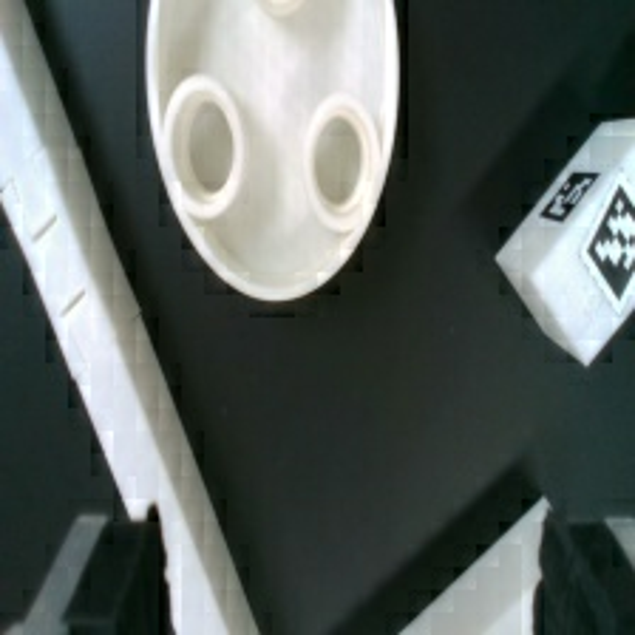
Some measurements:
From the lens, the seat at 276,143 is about 0.20 metres away.
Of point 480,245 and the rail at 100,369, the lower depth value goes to the rail at 100,369.
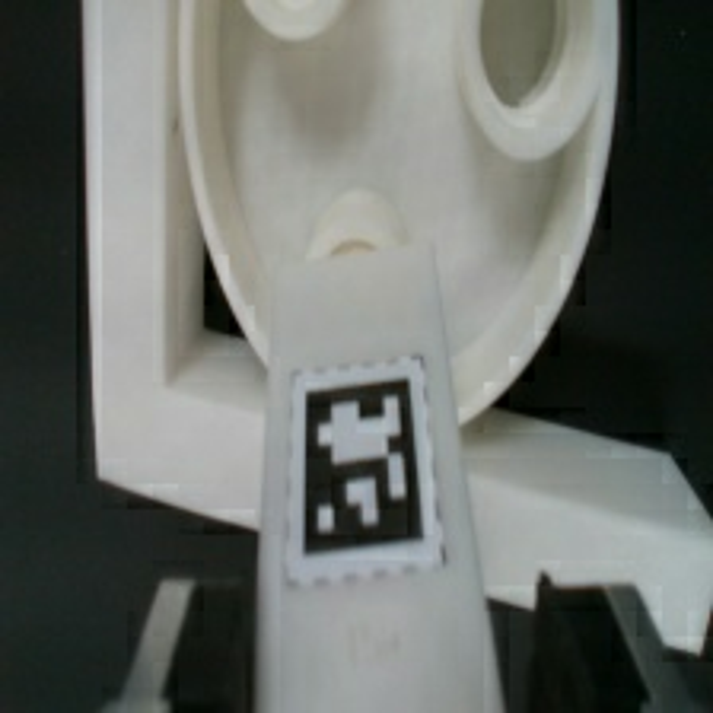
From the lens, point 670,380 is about 0.16 metres away.
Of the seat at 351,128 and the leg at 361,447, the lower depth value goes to the leg.
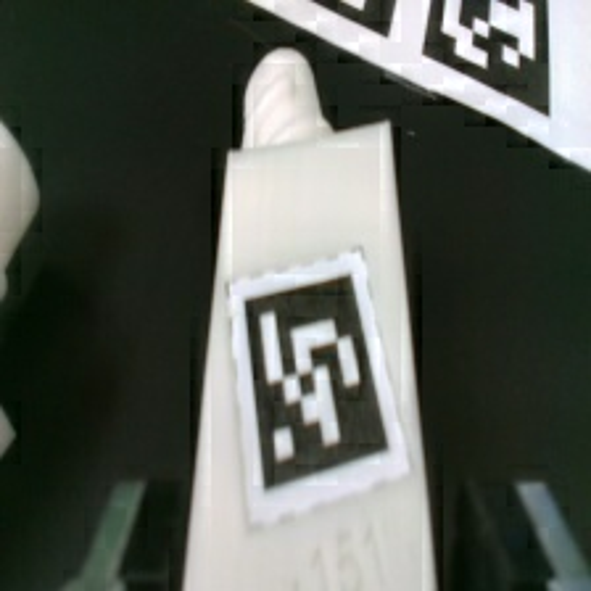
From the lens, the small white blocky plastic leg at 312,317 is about 0.07 metres away.
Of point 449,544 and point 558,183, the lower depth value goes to point 449,544.
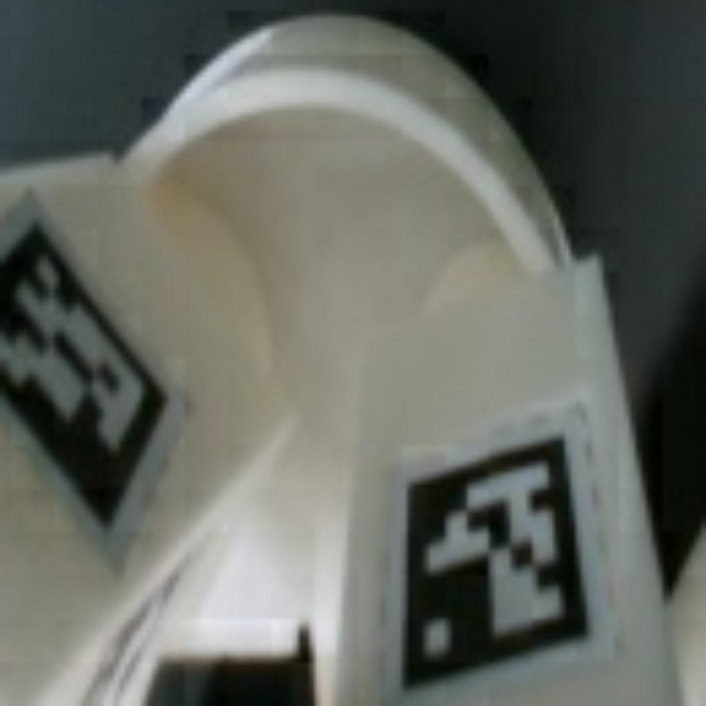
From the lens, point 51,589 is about 0.08 metres away.
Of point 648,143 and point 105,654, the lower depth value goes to point 105,654.
